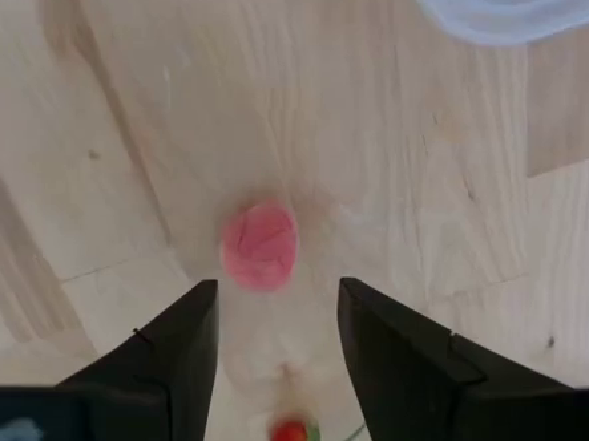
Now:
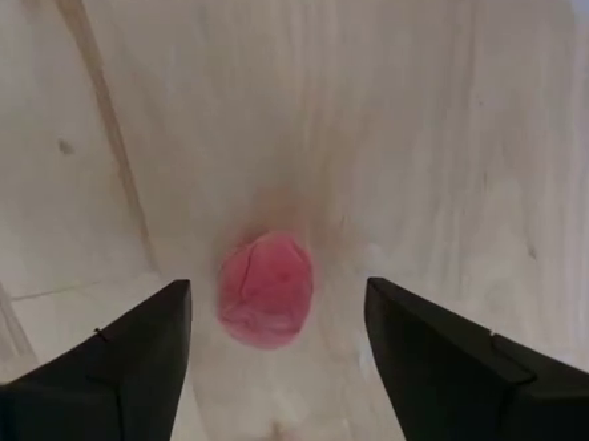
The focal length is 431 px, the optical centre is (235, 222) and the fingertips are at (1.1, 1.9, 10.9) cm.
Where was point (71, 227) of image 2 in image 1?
[103, 217]
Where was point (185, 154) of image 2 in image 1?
[185, 150]
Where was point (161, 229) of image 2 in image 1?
[174, 210]
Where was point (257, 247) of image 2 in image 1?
[249, 215]
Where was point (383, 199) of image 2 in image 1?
[344, 168]
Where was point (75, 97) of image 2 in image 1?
[97, 116]
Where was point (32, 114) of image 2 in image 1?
[66, 133]
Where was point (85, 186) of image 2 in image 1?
[111, 184]
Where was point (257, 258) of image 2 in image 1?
[249, 221]
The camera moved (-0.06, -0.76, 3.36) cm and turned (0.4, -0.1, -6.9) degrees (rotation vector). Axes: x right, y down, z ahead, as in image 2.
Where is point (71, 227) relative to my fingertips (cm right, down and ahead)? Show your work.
Match in image 1: (103, 217)
Lens distortion: small
With the camera's turn undone = (103, 217) rotated by (-0.4, 0.1, 6.9) degrees = (105, 204)
Parallax in x = 105 - 71 = 34 px
Pixels from centre = 105 - 235 = -130 px
Depth = (focal length * move right - pixels from centre * move ahead) / parallax = (431 * (-0.06) - (-130) * 3.36) / 34 = (-25.86 - (-436.8)) / 34 = 410.94 / 34 = 12.1 cm
Right of the camera = (x - centre x) * depth / focal length = (71 - 235) * 12.1 / 431 = -4.6 cm
Down from the camera = (y - centre y) * depth / focal length = (227 - 222) * 12.1 / 431 = 0.1 cm
From the fingertips = (right, down, depth) - fingertips = (-4.6, 0.1, 12.1) - (1.1, 1.9, 10.9) = (-5.7, -1.8, 1.2) cm
Would closing now pinch that exact spot? no
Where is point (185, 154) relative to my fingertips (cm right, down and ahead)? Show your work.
Match in image 1: (185, 150)
Lens distortion: small
With the camera's turn undone = (185, 150) rotated by (-0.4, 0.1, 6.9) degrees = (195, 148)
Parallax in x = 195 - 185 = 10 px
Pixels from centre = 195 - 235 = -40 px
Depth = (focal length * move right - pixels from centre * move ahead) / parallax = (431 * (-0.06) - (-40) * 3.36) / 10 = (-25.86 - (-134.4)) / 10 = 108.54 / 10 = 10.9 cm
Right of the camera = (x - centre x) * depth / focal length = (185 - 235) * 10.9 / 431 = -1.3 cm
Down from the camera = (y - centre y) * depth / focal length = (154 - 222) * 10.9 / 431 = -1.7 cm
From the fingertips = (right, down, depth) - fingertips = (-1.3, -1.7, 10.9) - (1.1, 1.9, 10.9) = (-2.4, -3.6, 0.0) cm
Would closing now pinch that exact spot? no
